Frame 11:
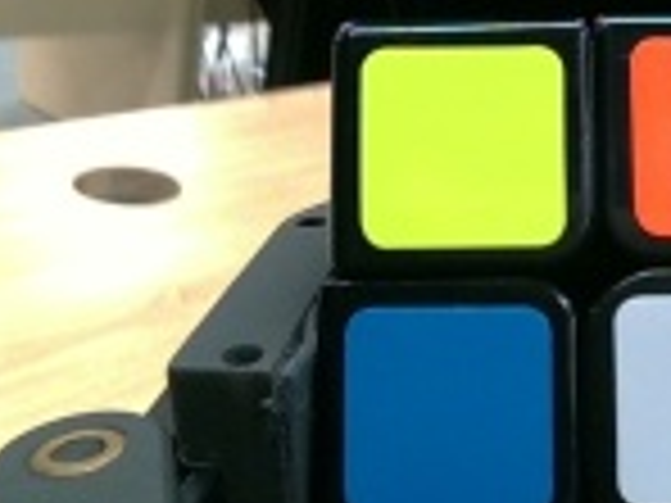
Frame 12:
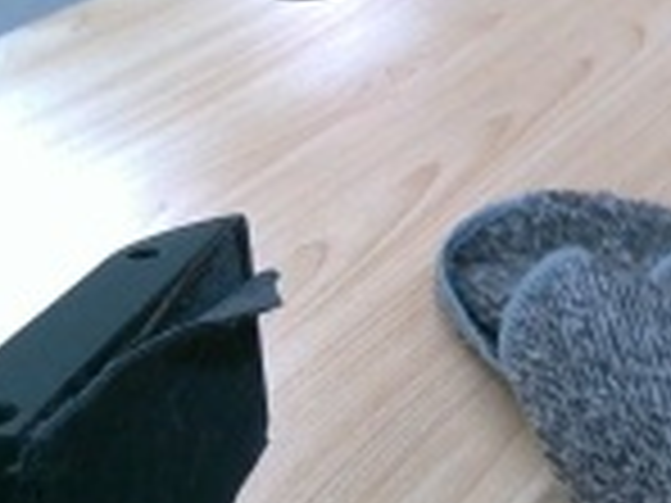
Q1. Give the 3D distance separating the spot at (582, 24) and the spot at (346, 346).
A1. ~0.192 m.

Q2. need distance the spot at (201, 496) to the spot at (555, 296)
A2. ~0.123 m.

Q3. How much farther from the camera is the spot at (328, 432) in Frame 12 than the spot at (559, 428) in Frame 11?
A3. 0.177 m.

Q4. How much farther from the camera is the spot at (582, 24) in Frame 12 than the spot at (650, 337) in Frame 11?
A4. 0.316 m.

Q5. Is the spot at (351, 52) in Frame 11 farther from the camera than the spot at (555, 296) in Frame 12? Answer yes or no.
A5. No.

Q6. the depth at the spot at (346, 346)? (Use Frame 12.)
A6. ~0.278 m.

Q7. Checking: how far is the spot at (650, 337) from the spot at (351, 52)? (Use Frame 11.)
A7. ~0.035 m.

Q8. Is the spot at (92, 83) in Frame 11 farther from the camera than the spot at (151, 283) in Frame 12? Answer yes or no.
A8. Yes.

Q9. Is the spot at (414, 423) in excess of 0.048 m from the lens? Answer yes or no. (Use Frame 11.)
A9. Yes.

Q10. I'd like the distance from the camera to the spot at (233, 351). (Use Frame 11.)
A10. ~0.082 m.

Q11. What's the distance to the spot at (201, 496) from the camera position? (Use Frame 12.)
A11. ~0.093 m.

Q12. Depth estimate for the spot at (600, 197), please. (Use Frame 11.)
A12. ~0.079 m.

